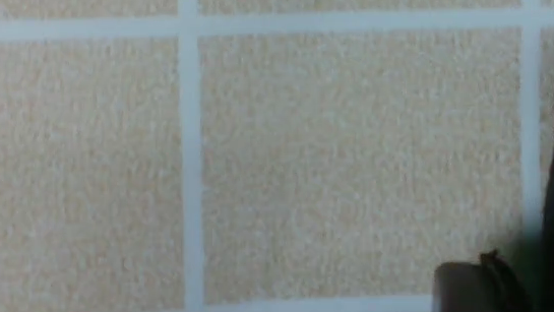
From the lens, the point at (275, 292) is about 13 centimeters away.
The camera depth at the point at (127, 304) is 13 centimeters.
The point at (127, 304) lies at a distance from the point at (170, 161) of about 2 centimeters.
The distance from the point at (228, 54) to the point at (275, 292) is 3 centimeters.
The segment joining the point at (437, 116) and the point at (142, 246) has a length of 4 centimeters.
